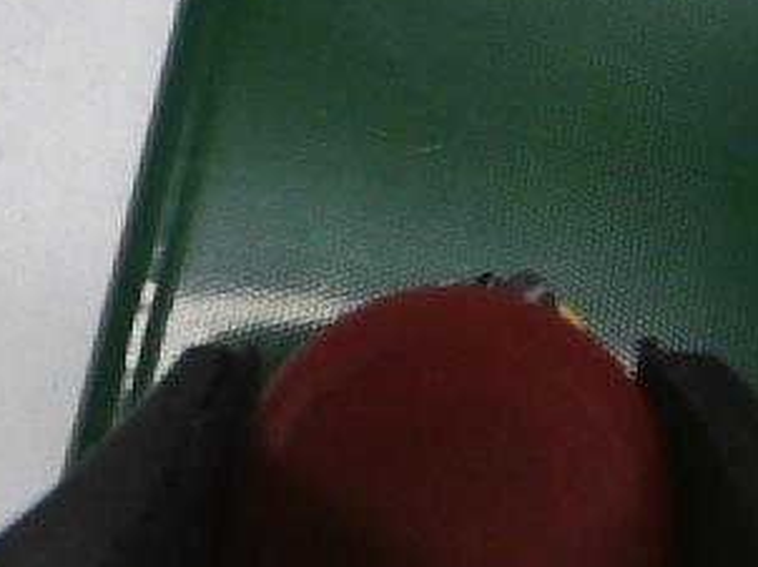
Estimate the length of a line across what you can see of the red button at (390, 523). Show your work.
Real size ≈ 3.8 cm
Endpoints: (234, 523), (666, 523)
Apparent size = 666 - 234 = 432 px
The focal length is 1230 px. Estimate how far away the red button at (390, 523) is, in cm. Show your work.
Distance from the camera = focal length · real size / apparent size = 1230 · 3.8 / 432 = 10.8 cm
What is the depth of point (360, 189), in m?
0.183
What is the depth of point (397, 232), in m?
0.183
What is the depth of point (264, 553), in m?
0.107
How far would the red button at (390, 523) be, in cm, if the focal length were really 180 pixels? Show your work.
Distance from the camera = focal length · real size / apparent size = 180 · 3.8 / 432 = 1.6 cm
